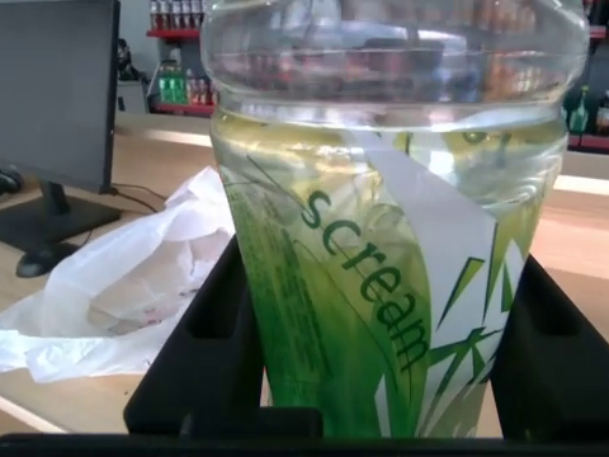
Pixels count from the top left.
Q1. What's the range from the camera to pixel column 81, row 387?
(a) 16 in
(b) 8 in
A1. (a)

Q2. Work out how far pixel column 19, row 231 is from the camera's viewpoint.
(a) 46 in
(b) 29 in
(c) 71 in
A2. (b)

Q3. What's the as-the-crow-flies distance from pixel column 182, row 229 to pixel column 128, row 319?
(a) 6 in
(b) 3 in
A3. (a)

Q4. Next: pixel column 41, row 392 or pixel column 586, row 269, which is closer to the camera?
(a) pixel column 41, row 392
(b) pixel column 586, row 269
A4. (a)

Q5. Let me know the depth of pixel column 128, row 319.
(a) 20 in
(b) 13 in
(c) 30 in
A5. (a)

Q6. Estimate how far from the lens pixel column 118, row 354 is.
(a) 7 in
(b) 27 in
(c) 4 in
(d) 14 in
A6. (d)

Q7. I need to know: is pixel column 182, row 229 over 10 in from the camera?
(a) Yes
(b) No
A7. (a)

